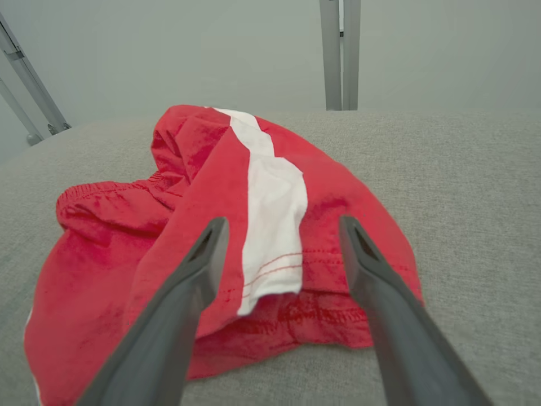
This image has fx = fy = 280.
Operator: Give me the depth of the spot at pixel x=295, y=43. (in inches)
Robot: It's roughly 24.3 inches from the lens.
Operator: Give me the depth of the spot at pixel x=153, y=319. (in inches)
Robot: It's roughly 2.6 inches from the lens.
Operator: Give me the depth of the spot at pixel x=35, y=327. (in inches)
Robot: It's roughly 5.7 inches from the lens.
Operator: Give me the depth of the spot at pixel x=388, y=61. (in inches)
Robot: It's roughly 22.5 inches from the lens.
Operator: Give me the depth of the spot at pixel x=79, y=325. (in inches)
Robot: It's roughly 5.6 inches from the lens.
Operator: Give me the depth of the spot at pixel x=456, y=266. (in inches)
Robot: It's roughly 6.3 inches from the lens.
